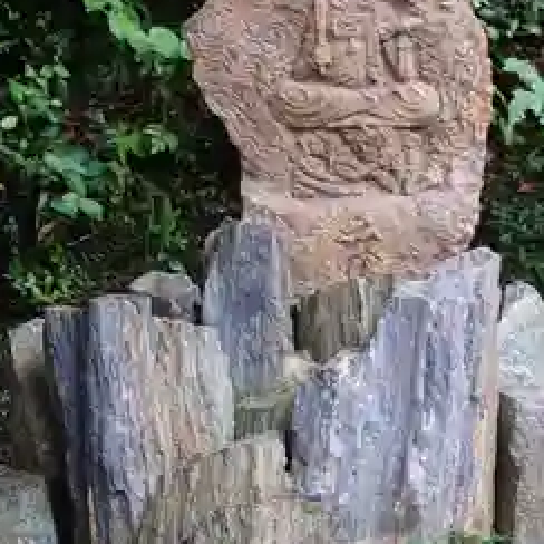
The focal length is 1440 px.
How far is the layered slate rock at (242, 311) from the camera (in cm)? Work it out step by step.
Edge pixels: (242, 219), (251, 396)
Physical size: about 30.1 cm
Apparent size = sqrt((251 - 242)^2 + (396 - 219)^2) = 177 px
Depth = focal length * physical size / apparent size = 1440 * 30.1 / 177 = 244.9 cm
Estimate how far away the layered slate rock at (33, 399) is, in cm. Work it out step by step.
Edge pixels: (31, 319), (47, 480)
Physical size: about 25.8 cm
Apparent size = sqrt((47 - 31)^2 + (480 - 319)^2) = 162 px
Depth = focal length * physical size / apparent size = 1440 * 25.8 / 162 = 229.3 cm
